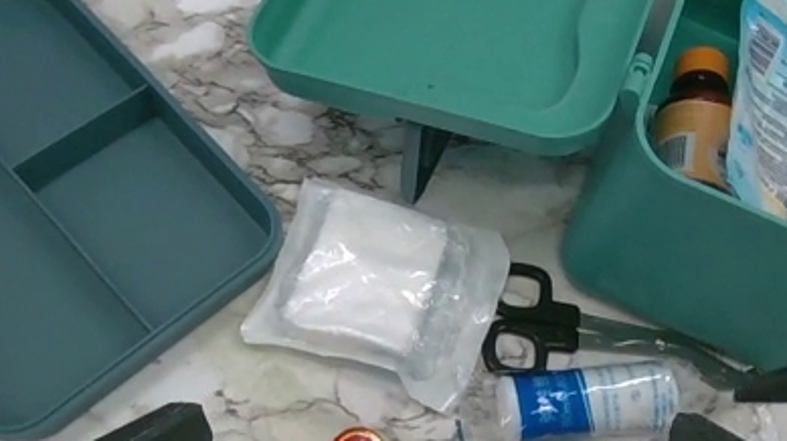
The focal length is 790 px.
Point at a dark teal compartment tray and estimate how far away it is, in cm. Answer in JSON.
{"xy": [37, 221], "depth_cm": 37.0}
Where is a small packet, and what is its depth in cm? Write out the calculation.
Position in the image: (383, 284)
Edge pixels: (280, 255), (486, 328)
Size in the image = √((486 − 280)² + (328 − 255)²) = 219 px
Real size ≈ 10.5 cm
Distance = focal length × real size / size in the image = 790 × 10.5 / 219 = 37.9 cm
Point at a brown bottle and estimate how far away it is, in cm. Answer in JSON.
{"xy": [692, 122], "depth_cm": 38.8}
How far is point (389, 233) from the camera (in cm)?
38.0
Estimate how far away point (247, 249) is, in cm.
38.4
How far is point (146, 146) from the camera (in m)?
0.393
